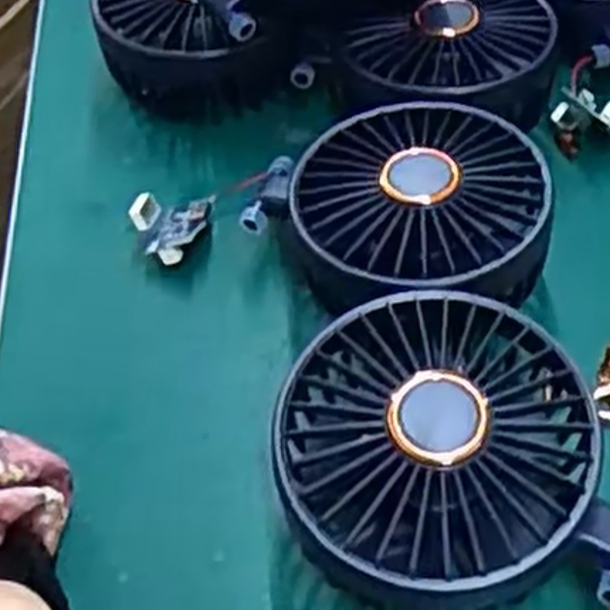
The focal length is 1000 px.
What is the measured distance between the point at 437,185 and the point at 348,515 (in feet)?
0.373

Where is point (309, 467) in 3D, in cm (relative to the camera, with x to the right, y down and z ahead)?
(0.2, 4.1, 27.0)

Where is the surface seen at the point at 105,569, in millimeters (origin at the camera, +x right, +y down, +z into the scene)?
(-54, 72, 301)

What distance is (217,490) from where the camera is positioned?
31.5cm

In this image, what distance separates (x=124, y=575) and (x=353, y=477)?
7.7 cm

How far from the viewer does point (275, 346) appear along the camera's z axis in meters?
0.349

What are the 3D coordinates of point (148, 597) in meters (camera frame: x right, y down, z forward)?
(-0.042, 0.079, 0.295)

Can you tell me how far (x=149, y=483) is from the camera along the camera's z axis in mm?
320

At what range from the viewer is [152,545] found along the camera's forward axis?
305mm

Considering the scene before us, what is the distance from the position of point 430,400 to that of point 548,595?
6.5 centimetres

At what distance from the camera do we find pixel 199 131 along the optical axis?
0.428 m

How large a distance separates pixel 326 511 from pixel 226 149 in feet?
0.643

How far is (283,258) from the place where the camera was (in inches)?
14.62

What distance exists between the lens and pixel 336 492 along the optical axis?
0.265 m

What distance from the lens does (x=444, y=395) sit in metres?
0.274

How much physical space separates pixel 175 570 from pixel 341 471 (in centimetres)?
6.3

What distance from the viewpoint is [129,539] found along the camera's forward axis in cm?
30.7

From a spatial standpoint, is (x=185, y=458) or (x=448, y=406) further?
(x=185, y=458)

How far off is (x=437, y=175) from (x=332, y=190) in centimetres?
3.7
